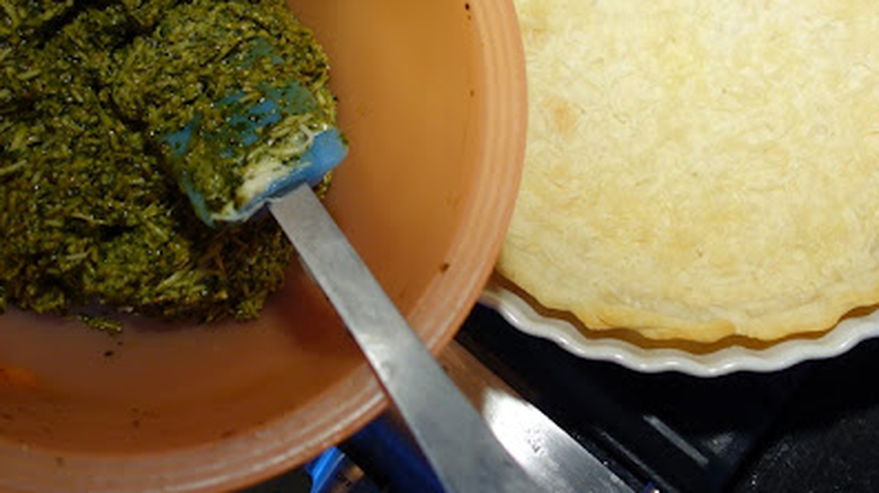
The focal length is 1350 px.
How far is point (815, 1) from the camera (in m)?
0.557
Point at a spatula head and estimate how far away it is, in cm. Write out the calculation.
Position in the image: (251, 149)
Edges: (178, 178), (329, 118)
Size in the image = sqrt((329 - 178)^2 + (178 - 118)^2) = 162 px
True size ≈ 5.4 cm
Distance from the camera = focal length * true size / size in the image = 1350 * 5.4 / 162 = 45.0 cm
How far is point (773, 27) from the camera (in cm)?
55.2
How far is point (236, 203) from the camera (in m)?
0.437
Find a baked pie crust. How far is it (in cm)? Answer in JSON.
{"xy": [746, 58], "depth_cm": 54.8}
